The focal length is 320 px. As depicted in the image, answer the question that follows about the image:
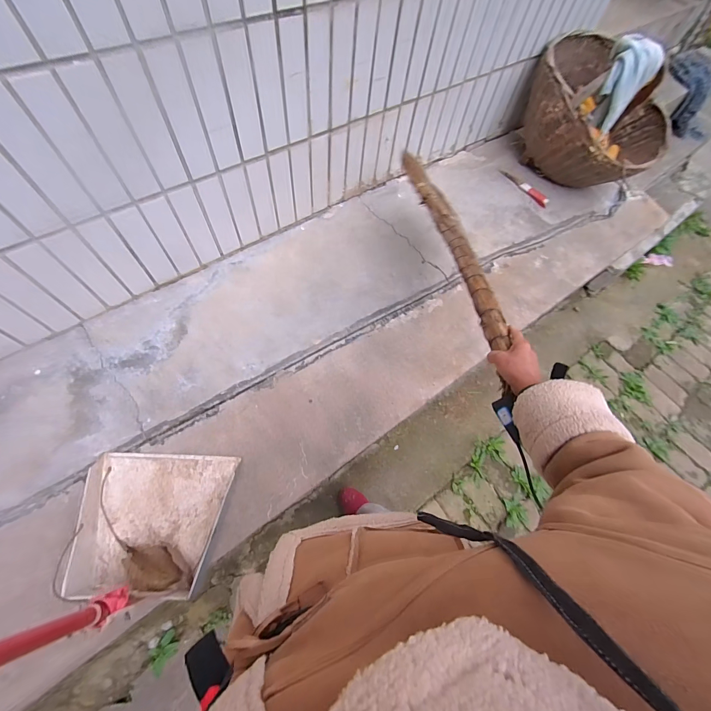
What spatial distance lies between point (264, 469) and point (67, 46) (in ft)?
2.610

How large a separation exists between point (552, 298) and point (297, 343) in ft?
2.625

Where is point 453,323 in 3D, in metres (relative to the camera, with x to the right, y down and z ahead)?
(0.286, -0.093, 0.940)

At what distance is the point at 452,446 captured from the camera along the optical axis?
126.1 cm

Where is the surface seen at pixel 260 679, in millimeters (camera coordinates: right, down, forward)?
(-50, 173, 172)

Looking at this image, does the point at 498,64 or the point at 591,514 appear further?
the point at 498,64

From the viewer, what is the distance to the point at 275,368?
2.731 feet

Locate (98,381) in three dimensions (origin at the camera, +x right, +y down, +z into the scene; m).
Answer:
(-0.613, 0.062, 0.768)

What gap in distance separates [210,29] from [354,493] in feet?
3.944

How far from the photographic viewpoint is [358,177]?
1037mm

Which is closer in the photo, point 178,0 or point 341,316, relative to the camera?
point 178,0

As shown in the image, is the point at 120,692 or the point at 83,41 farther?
the point at 120,692

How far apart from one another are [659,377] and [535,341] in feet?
2.102

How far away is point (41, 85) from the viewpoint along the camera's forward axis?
0.491 m

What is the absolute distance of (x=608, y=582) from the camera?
0.516 ft

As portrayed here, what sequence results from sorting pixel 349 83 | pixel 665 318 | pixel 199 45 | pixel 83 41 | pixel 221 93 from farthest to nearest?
pixel 665 318
pixel 349 83
pixel 221 93
pixel 199 45
pixel 83 41

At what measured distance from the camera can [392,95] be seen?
87.7cm

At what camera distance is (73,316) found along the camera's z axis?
2.613 feet

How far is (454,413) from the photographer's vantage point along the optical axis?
1329 millimetres

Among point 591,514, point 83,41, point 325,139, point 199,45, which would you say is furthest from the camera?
point 325,139

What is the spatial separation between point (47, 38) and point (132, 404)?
0.646m

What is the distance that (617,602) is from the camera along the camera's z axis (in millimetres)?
146

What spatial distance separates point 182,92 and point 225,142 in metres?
0.118
